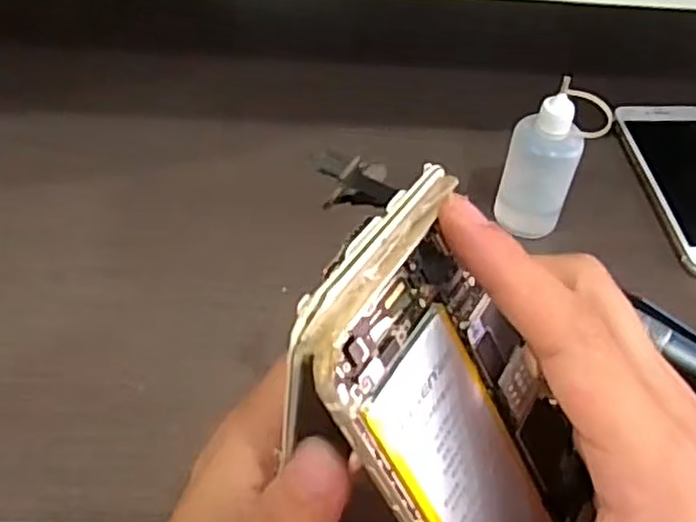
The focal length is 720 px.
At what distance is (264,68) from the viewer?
0.507 metres

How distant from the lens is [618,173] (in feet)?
1.359

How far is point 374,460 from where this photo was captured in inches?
6.26

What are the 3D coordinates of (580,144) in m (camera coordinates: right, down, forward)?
(0.116, -0.058, 0.346)

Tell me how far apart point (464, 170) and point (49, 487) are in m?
0.256

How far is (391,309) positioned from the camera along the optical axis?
169 mm

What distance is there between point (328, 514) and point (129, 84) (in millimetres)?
348

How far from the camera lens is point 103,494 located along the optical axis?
0.299m

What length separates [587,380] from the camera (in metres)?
0.164

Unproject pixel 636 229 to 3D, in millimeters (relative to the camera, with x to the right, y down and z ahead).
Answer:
(161, -18, 392)

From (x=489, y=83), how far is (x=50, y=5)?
33.8 cm

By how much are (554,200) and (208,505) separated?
24.0cm

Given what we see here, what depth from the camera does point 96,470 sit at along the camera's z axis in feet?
0.995

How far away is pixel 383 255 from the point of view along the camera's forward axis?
161mm

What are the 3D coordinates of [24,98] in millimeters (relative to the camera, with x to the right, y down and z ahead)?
(-189, -97, 424)

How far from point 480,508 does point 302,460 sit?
0.156 feet

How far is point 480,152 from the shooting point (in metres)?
0.417
